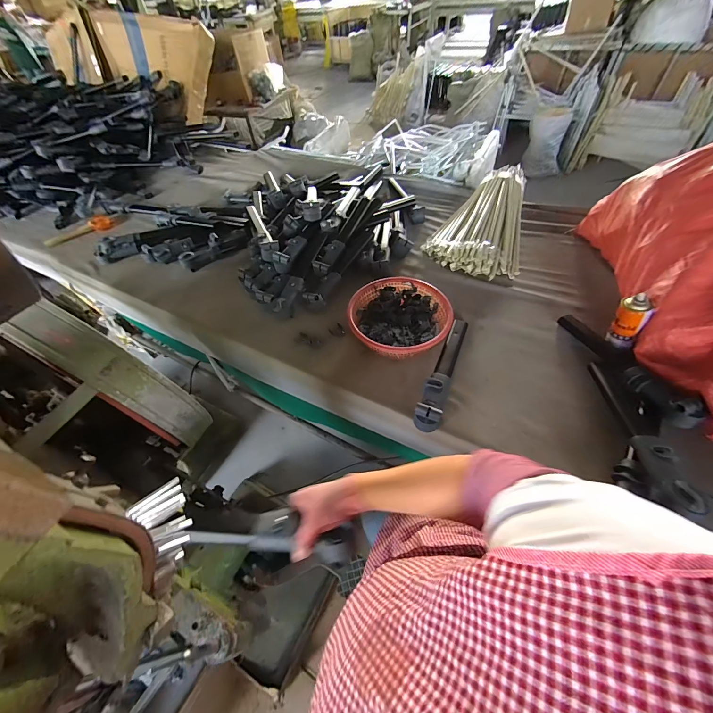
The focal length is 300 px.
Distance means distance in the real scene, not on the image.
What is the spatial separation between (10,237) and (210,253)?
140.7 cm

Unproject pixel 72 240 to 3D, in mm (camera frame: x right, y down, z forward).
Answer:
(-1377, -562, 1468)

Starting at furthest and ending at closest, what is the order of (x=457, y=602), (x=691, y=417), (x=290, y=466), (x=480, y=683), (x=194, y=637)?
(x=290, y=466) > (x=691, y=417) > (x=194, y=637) > (x=457, y=602) > (x=480, y=683)

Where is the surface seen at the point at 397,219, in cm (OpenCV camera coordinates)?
(18.3, -60.9, 134.5)

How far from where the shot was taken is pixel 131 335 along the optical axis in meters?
1.83

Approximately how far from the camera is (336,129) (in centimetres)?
201.3

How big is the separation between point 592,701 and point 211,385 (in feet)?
5.93

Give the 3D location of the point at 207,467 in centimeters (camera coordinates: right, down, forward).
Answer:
(-71.7, 53.5, 145.7)

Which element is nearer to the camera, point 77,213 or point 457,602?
point 457,602

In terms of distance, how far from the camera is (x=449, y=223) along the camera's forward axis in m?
1.26

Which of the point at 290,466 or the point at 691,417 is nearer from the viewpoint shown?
the point at 691,417

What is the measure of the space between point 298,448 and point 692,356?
146.8 cm

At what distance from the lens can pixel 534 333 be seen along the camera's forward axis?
3.127ft

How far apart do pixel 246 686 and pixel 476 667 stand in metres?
1.38

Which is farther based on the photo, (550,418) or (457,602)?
(550,418)

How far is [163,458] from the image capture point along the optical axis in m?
0.87

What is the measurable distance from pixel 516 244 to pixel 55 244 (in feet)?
6.87

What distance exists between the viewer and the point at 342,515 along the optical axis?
42.5cm

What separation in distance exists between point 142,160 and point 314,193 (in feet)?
4.18

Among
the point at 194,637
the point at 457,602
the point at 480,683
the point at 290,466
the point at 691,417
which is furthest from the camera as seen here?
the point at 290,466

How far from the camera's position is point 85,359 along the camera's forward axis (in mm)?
478

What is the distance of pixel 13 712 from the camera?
0.16 metres

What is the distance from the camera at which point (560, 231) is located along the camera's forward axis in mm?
1262
